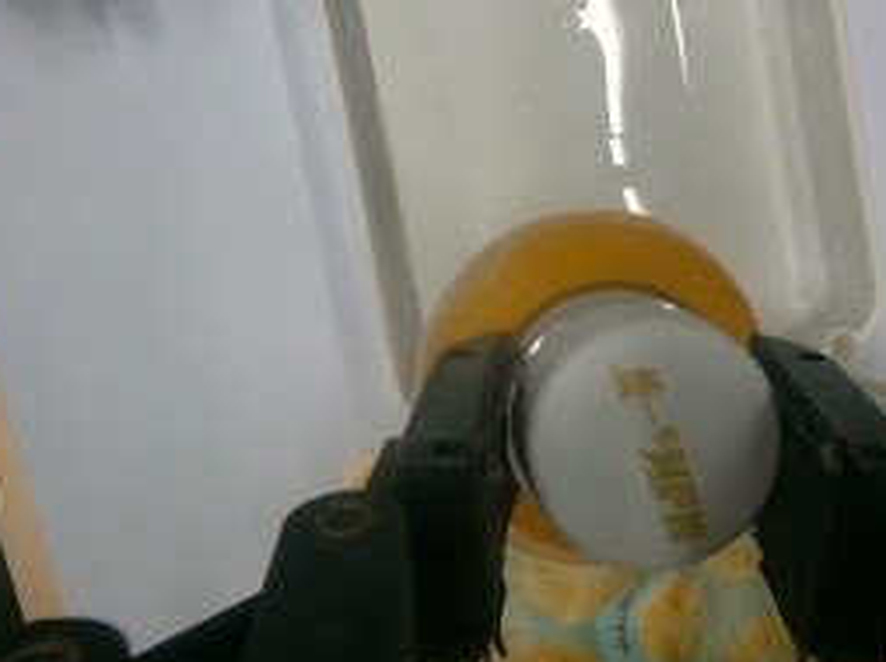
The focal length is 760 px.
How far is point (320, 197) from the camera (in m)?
0.31
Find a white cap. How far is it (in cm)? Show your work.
Location: (649, 425)
Edges: (515, 407), (776, 459)
Size in pixels = √((776 − 515)² + (459 − 407)²) = 266 px
Actual size ≈ 3.2 cm
Distance = focal length × actual size / size in pixels = 760 × 3.2 / 266 = 9.1 cm
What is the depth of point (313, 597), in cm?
6.2
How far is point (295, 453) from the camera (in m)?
0.31
